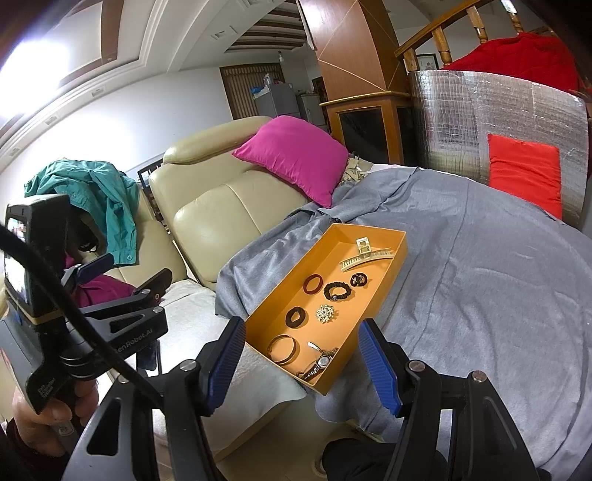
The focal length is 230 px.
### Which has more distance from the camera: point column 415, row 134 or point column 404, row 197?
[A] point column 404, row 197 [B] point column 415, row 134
[B]

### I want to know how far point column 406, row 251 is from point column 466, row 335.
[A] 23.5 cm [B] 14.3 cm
[A]

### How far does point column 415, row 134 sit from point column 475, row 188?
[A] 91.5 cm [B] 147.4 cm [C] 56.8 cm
[C]

